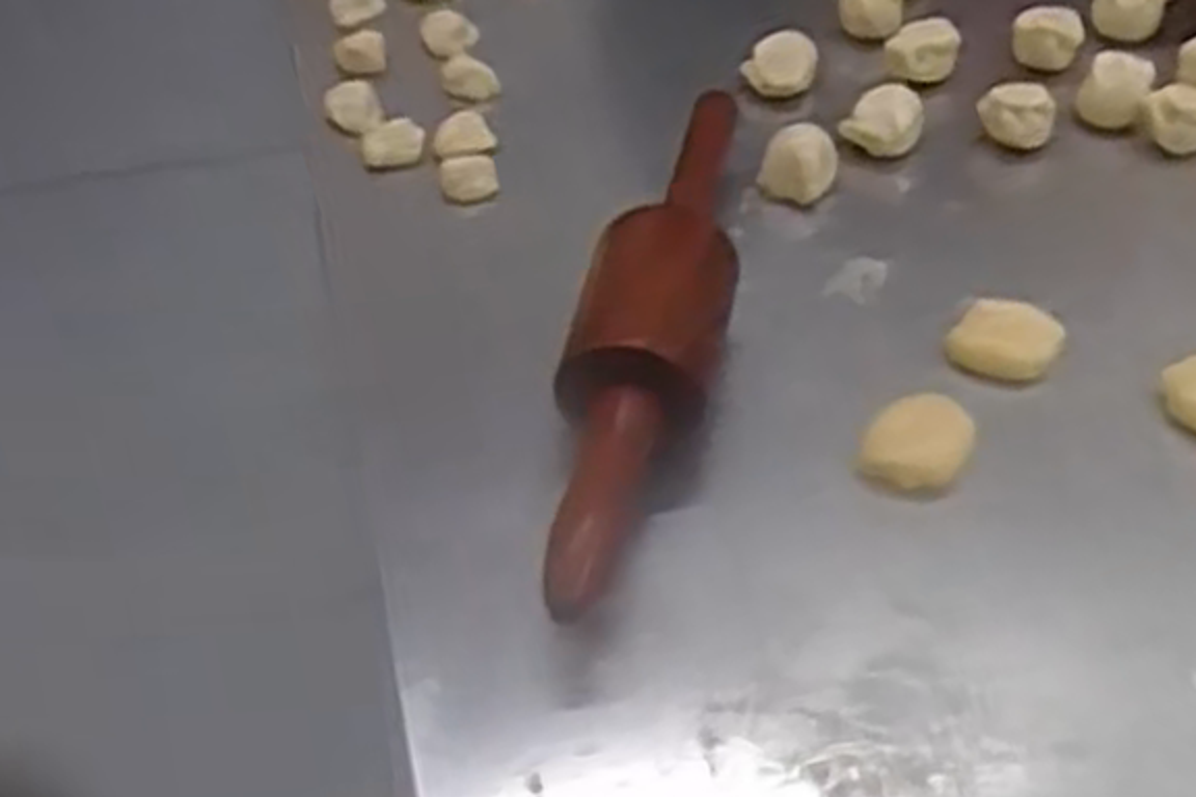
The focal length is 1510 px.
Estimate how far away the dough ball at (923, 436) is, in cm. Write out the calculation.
Endpoints: (859, 443), (975, 442)
True size ≈ 4.6 cm
Size in pixels = √((975 − 859)² + (443 − 442)²) = 116 px
Distance from the camera = focal length × true size / size in pixels = 1510 × 4.6 / 116 = 59.9 cm
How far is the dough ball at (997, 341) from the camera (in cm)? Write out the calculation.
Endpoints: (943, 340), (1065, 339)
True size ≈ 5.1 cm
Size in pixels = √((1065 − 943)² + (340 − 339)²) = 122 px
Distance from the camera = focal length × true size / size in pixels = 1510 × 5.1 / 122 = 63.1 cm
